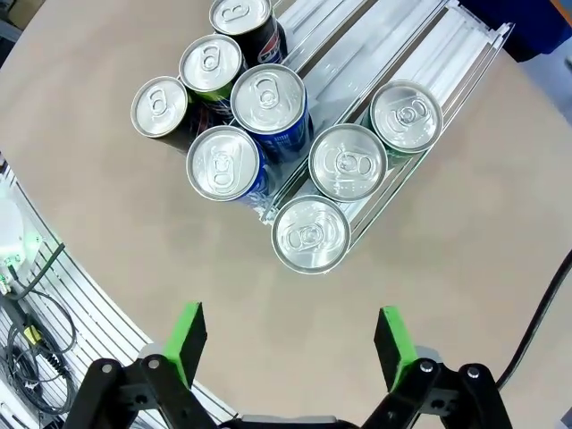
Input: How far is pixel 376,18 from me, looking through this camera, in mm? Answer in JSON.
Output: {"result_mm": 321}
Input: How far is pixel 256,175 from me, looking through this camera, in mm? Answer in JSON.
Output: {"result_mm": 208}
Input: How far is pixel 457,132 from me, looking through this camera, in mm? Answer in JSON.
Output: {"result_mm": 323}
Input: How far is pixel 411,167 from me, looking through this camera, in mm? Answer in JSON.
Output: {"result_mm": 332}
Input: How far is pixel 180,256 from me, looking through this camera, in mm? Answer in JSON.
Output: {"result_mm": 368}
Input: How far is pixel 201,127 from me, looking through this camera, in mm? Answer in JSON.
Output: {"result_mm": 265}
